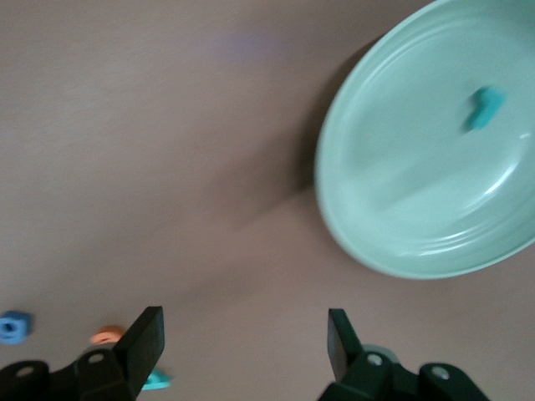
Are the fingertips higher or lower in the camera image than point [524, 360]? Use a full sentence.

In the camera image, the fingertips appear higher than point [524, 360].

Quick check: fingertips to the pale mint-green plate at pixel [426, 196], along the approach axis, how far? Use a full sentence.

Depth-wise, along the approach, the pale mint-green plate at pixel [426, 196] lies in front of the fingers by 0.089 meters.

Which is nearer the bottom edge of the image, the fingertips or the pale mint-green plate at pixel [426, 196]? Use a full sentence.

The fingertips are nearer the bottom of the image than the pale mint-green plate at pixel [426, 196].

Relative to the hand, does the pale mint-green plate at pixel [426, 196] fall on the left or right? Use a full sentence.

To center on the pale mint-green plate at pixel [426, 196], the arm must translate right.

